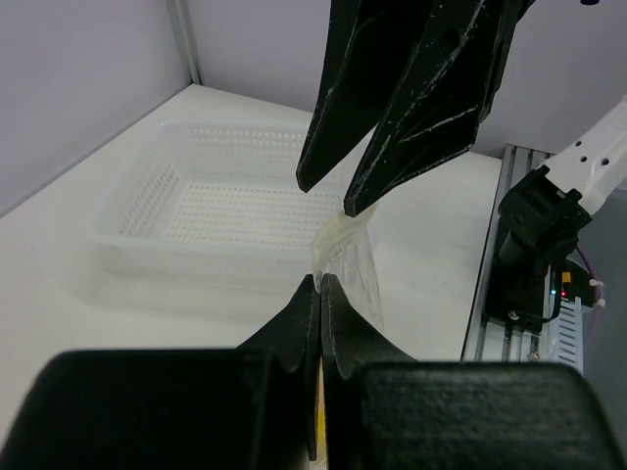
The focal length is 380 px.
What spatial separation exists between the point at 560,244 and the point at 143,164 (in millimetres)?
551

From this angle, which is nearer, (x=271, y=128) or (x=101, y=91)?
(x=271, y=128)

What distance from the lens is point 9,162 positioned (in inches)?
23.82

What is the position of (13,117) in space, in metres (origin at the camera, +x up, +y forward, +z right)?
(0.184, 0.590, -0.476)

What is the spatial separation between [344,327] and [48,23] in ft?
2.452

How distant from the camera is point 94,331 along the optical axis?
1.522ft

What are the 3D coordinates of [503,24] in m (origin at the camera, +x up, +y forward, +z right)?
(0.087, 0.156, 0.076)

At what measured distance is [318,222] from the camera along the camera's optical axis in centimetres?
59.0

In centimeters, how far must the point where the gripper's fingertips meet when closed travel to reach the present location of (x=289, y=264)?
30.2

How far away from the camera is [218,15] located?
79.1 centimetres

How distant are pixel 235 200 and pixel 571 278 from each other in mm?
506

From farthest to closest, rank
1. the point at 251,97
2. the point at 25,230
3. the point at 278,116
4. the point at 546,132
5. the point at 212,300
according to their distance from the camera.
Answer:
the point at 251,97
the point at 278,116
the point at 546,132
the point at 25,230
the point at 212,300

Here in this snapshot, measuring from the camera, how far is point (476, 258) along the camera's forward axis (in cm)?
54.8

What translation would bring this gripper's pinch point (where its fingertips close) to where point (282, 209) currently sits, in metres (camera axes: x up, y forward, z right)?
(0.061, 0.460, -0.058)

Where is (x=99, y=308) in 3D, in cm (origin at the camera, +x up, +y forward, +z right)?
(-9.4, 48.5, -28.0)

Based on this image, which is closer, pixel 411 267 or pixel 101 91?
pixel 411 267

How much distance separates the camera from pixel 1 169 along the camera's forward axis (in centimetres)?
59.8

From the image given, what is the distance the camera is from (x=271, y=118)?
79.6cm

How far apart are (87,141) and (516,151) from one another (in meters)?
0.816

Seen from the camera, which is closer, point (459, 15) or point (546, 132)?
point (459, 15)

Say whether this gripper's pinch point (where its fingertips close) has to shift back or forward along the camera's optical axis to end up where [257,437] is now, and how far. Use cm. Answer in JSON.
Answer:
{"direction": "back", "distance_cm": 11.4}

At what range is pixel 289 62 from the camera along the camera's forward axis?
0.800 m

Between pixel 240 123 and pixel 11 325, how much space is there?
1.330 ft

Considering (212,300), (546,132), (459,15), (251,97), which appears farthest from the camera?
(251,97)

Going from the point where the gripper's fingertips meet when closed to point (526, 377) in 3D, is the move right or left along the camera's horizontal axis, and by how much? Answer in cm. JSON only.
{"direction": "right", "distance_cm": 1.7}

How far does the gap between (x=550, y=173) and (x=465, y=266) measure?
0.168 metres

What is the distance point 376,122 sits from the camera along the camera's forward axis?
20.9cm
